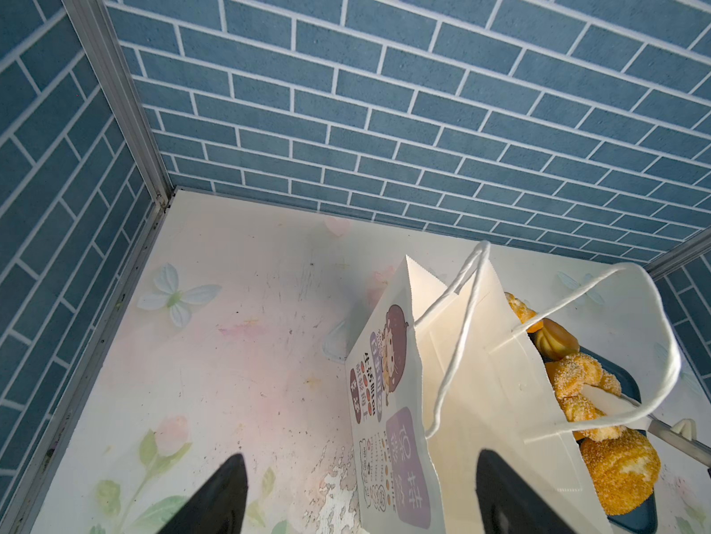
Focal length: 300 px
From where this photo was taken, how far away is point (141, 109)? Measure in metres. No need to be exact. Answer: About 0.51 m from the camera.
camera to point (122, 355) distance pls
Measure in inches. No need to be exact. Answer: Roughly 17 in.
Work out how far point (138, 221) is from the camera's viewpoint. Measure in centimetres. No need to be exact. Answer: It's about 57 cm away.
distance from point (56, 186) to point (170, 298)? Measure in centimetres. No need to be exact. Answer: Looks like 19 cm.
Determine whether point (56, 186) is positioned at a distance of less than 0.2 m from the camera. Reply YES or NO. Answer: NO
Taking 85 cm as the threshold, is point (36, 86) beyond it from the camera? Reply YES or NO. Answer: NO
